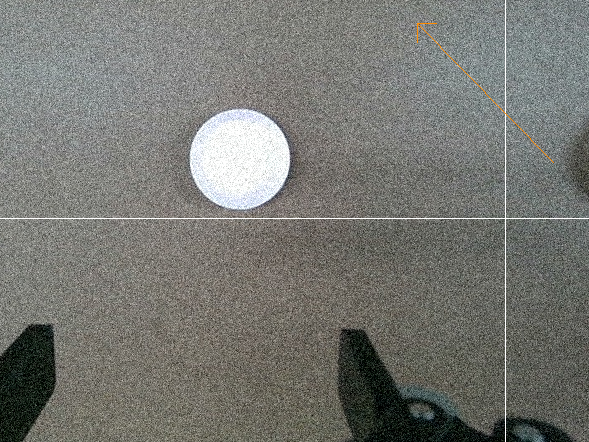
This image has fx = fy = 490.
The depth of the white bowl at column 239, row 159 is 0.617 m.
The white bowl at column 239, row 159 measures 0.125 m across.
